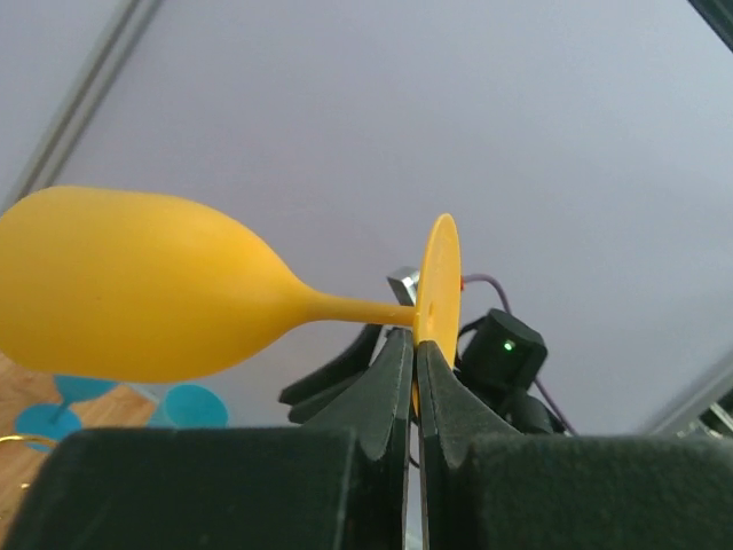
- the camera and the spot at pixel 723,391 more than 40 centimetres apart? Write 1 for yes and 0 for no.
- 1
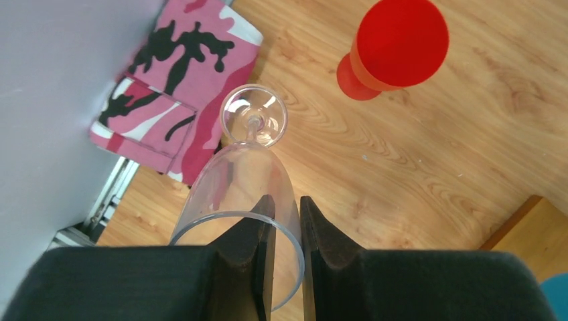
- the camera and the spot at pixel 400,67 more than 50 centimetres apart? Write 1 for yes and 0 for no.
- 0
